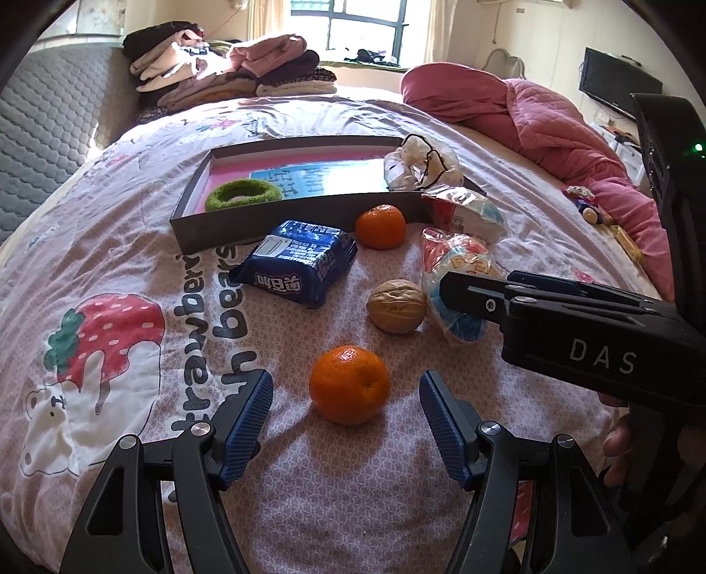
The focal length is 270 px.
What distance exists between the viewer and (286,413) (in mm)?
122

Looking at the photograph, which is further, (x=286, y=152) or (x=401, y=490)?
(x=286, y=152)

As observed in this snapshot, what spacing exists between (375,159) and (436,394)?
0.367 meters

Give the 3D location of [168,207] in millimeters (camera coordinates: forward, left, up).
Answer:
(250, 208, 109)

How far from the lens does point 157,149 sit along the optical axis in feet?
1.324

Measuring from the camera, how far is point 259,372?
107 mm

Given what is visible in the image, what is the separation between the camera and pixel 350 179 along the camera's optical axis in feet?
0.994

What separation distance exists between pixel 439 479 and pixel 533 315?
0.289 feet

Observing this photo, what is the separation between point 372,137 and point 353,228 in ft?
0.832

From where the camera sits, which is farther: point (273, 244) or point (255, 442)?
point (273, 244)

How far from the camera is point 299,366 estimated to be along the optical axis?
0.142 m

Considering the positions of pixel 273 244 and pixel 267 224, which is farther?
pixel 267 224

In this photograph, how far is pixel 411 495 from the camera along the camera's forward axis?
0.323ft

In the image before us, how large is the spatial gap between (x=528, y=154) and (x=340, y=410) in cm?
87.1

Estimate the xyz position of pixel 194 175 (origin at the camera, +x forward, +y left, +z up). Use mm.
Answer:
(249, 174, 144)

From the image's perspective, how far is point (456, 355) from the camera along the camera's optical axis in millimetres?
155

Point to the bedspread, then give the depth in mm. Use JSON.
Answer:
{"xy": [133, 247], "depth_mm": 202}

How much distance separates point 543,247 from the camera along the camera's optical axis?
0.242m
